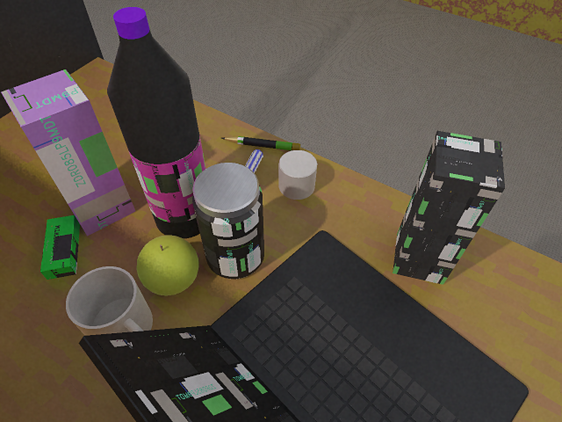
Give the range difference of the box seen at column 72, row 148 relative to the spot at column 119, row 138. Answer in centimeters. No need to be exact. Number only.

-24

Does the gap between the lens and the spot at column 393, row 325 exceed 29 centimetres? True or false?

true

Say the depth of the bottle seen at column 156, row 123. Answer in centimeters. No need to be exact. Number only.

46

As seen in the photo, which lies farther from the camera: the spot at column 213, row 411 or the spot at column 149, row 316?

spot at column 149, row 316

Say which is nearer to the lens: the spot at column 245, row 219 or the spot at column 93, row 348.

spot at column 93, row 348

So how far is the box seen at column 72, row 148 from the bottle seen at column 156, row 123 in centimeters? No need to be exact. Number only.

13

